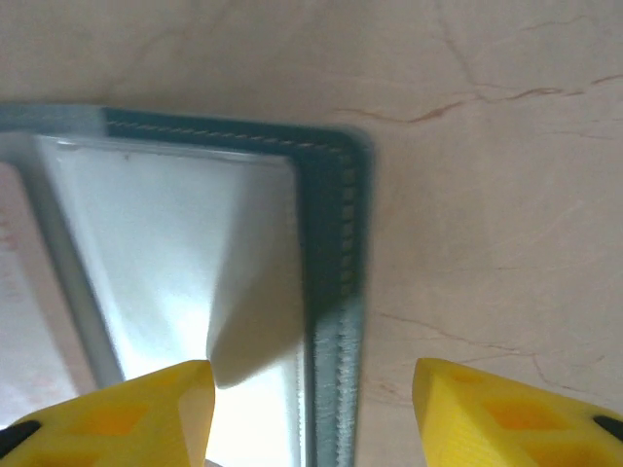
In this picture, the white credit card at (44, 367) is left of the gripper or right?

left

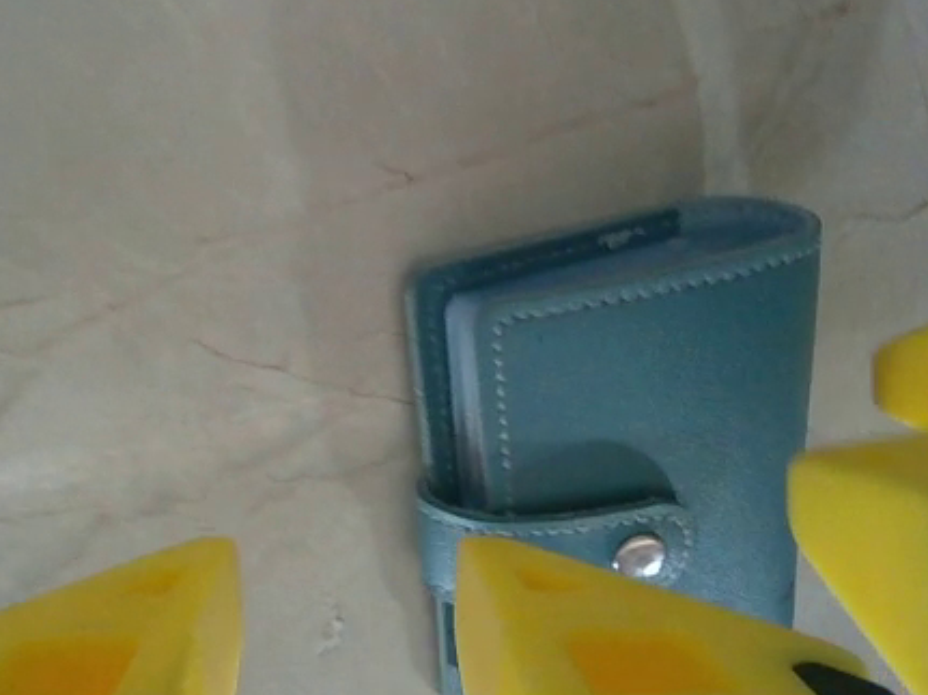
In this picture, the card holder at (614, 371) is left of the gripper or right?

right

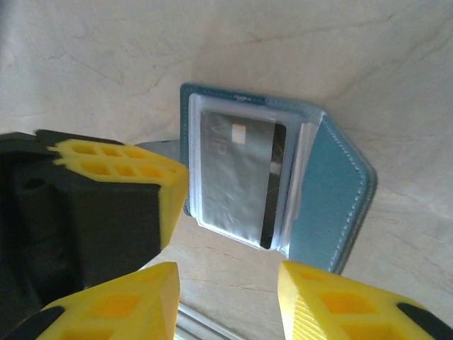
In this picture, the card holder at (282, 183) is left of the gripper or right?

right

